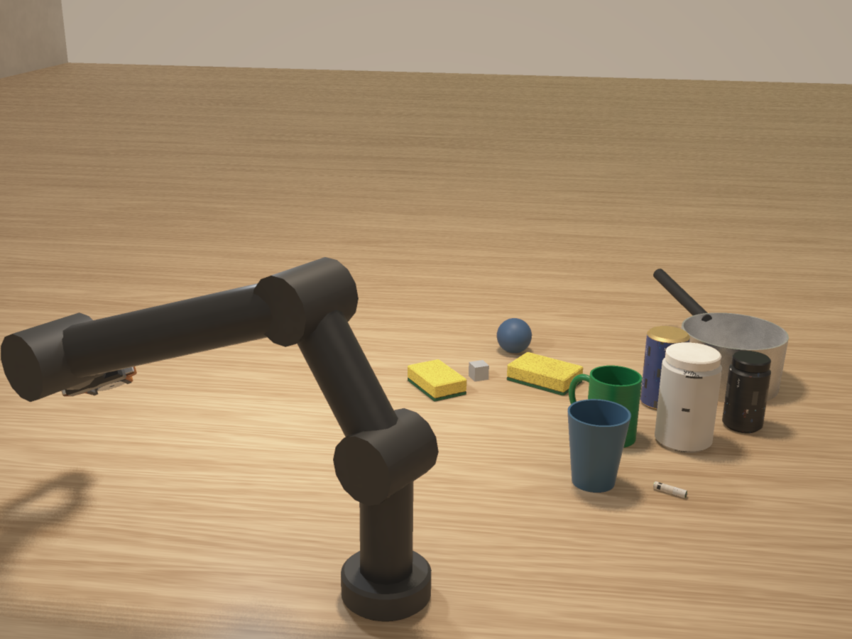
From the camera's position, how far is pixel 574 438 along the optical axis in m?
1.291

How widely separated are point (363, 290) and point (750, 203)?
4.458 feet

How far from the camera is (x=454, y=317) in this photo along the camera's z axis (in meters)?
1.924

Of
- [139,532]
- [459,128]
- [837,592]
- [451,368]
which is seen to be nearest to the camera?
[837,592]

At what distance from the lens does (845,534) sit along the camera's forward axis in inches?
48.04

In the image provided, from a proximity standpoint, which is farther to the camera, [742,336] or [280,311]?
[742,336]

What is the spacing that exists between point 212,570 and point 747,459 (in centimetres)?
76.0

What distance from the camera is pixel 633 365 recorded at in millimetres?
1714

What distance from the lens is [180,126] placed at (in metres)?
3.926

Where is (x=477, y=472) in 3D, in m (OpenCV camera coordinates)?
(0.071, 0.212, 1.353)

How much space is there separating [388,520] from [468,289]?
3.624 feet

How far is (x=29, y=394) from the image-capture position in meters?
1.047

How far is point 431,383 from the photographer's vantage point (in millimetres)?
1562

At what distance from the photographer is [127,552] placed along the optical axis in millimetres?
1163

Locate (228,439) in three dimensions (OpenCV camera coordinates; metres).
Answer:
(-0.289, 0.176, 1.432)

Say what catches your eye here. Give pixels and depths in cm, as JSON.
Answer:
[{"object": "jar", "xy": [688, 397], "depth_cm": 137.9}, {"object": "sponge", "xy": [543, 373], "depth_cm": 160.4}]

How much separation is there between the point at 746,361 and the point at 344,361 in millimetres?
707
